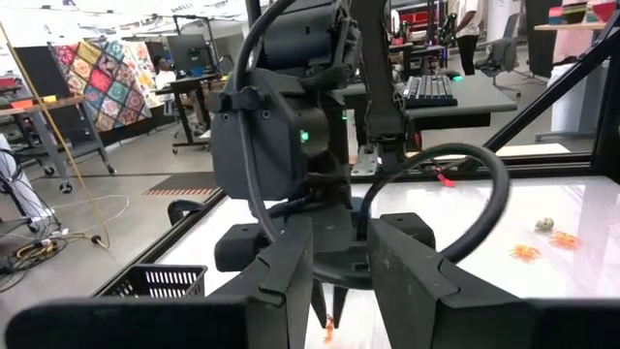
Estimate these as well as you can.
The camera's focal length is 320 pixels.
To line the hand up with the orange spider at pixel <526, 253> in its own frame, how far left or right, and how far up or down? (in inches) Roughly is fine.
Move the gripper 10in to the right and 6in down.

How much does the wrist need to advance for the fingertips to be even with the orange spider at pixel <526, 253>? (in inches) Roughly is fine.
I'd say 9in.

